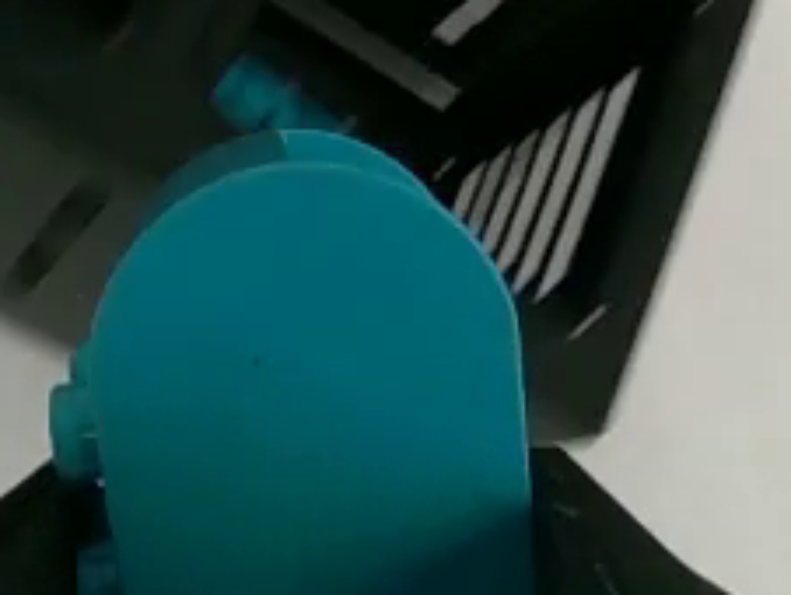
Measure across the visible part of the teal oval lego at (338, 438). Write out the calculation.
Real span ≈ 4.5 cm
Endpoints: (52, 457), (524, 426)
Apparent span = √((524 − 52)² + (457 − 426)²) = 473 px
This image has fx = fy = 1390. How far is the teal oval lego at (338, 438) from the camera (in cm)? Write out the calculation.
Depth = focal length × real span / apparent span = 1390 × 4.5 / 473 = 13.2 cm
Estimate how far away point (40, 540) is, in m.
0.120
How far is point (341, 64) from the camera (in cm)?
33.9
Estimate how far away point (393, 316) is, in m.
0.122
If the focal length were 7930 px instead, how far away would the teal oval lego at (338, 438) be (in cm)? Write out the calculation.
Depth = focal length × real span / apparent span = 7930 × 4.5 / 473 = 75.4 cm
